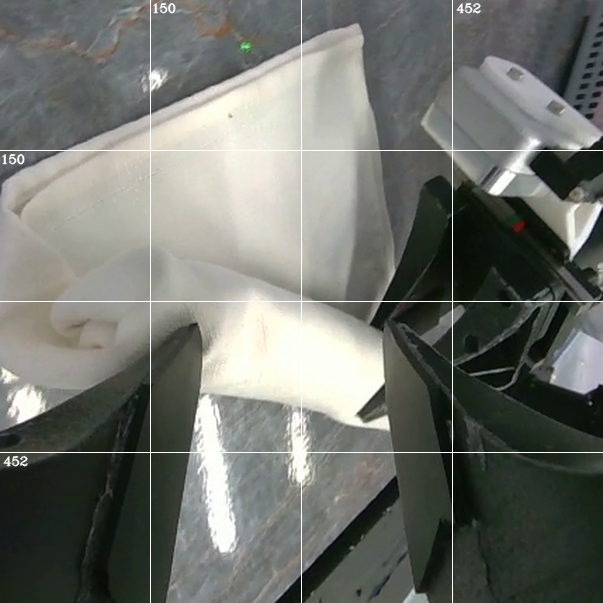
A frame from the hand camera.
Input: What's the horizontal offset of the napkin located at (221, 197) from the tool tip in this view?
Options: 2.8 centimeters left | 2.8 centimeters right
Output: 2.8 centimeters left
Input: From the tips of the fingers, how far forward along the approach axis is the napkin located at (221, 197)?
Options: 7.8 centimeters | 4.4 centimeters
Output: 7.8 centimeters
